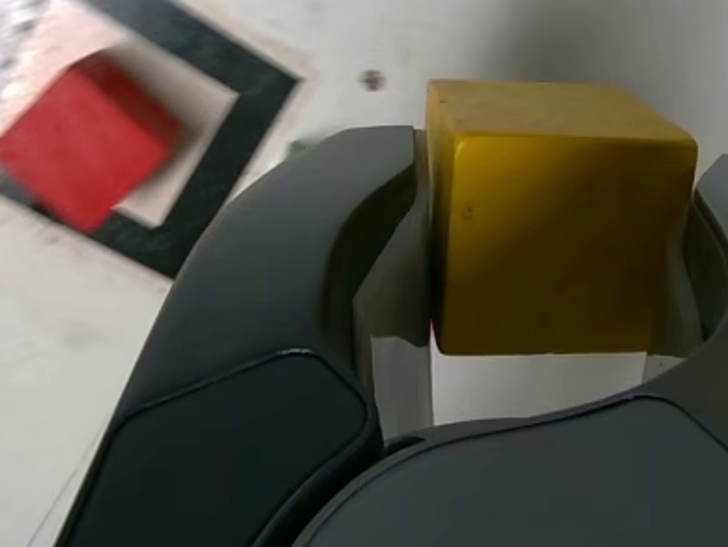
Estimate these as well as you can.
Identify whichever of the yellow cube at (556, 216) and the point at (622, 446) lies farther from the camera. If something is missing from the image, reply "skip".
yellow cube at (556, 216)
Find the distance between the red cube and the camera. Use m. Leave out the unit. If something is missing from the image, reply "skip".
0.240
how far away is the point at (706, 454) from the camera in this shot
Use m. Leave out the unit.
0.061
Quick one: depth of the point at (42, 130)? Use m. Leave out the unit.
0.238
